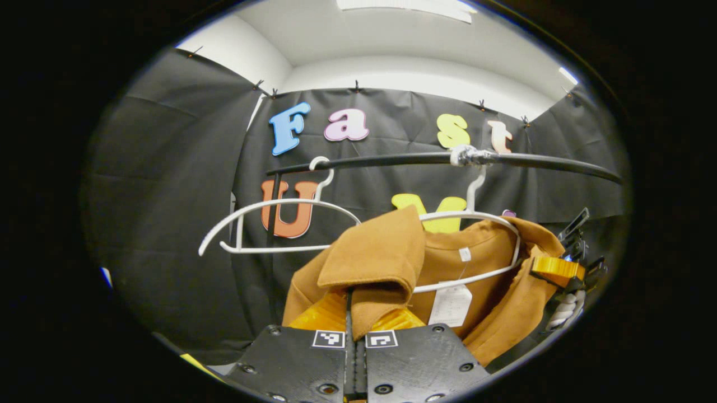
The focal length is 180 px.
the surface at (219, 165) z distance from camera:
63.5 cm
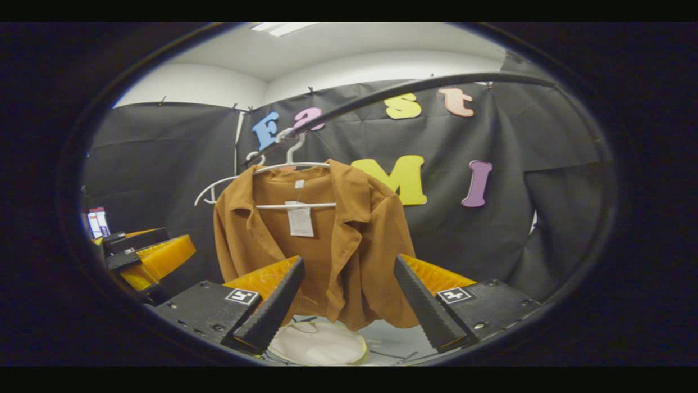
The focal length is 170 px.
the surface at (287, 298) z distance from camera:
9.0 cm
